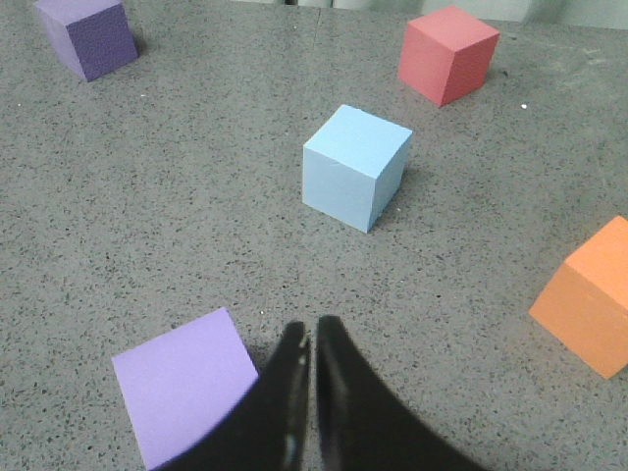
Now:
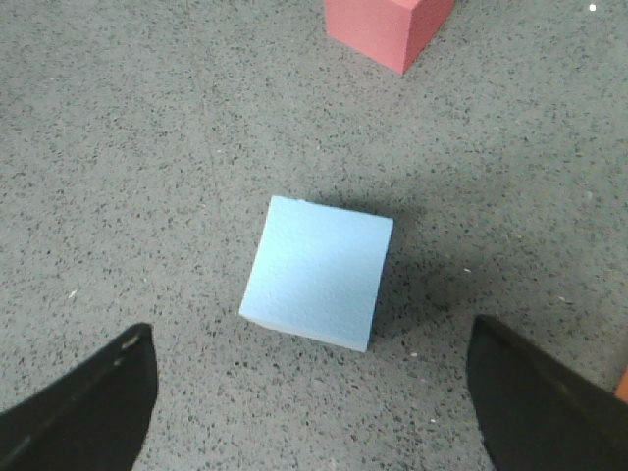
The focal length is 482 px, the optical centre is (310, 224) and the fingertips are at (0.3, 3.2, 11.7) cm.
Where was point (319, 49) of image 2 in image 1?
[389, 82]
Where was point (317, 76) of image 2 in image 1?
[384, 94]
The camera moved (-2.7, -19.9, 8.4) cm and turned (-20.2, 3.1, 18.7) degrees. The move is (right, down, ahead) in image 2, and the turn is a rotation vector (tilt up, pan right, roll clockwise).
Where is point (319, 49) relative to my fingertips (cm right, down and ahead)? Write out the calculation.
In image 1: (389, 82)
Lens distortion: small
Corrected for the turn = (389, 82) rotated by (20.2, -3.1, -18.7) degrees = (285, -148)
Disparity in y = -148 − 49 = -197 px
Pixels from centre = -148 − 224 = -372 px
Depth = (focal length × move down − pixels from centre × move ahead) ÷ disparity = (482 × (-19.9) − (-372) × 8.4) ÷ (-197) = (-9591.8 − (-3124.8)) ÷ (-197) = -6467 ÷ (-197) = 32.8 cm
Right of the camera = (x − centre x) × depth ÷ focal length = (319 − 310) × 32.8 ÷ 482 = 0.6 cm
Down from the camera = (y − centre y) × depth ÷ focal length = (49 − 224) × 32.8 ÷ 482 = -11.9 cm
Offset = (right, down, depth) − fingertips = (0.6, -11.9, 32.8) − (0.3, 3.2, 11.7) = (0.3, -15.1, 21.1) cm
Between the fingers? no
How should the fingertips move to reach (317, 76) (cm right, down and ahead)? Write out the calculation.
In image 1: (384, 94)
Lens distortion: small
Corrected for the turn = (384, 94) rotated by (20.2, -3.1, -18.7) degrees = (284, -130)
Disparity in y = -130 − 76 = -206 px
Pixels from centre = -130 − 224 = -354 px
Depth = (focal length × move down − pixels from centre × move ahead) ÷ disparity = (482 × (-19.9) − (-354) × 8.4) ÷ (-206) = (-9591.8 − (-2973.6)) ÷ (-206) = -6618.2 ÷ (-206) = 32.1 cm
Right of the camera = (x − centre x) × depth ÷ focal length = (317 − 310) × 32.1 ÷ 482 = 0.5 cm
Down from the camera = (y − centre y) × depth ÷ focal length = (76 − 224) × 32.1 ÷ 482 = -9.9 cm
Offset = (right, down, depth) − fingertips = (0.5, -9.9, 32.1) − (0.3, 3.2, 11.7) = (0.2, -13.1, 20.4) cm
Between the fingers? no
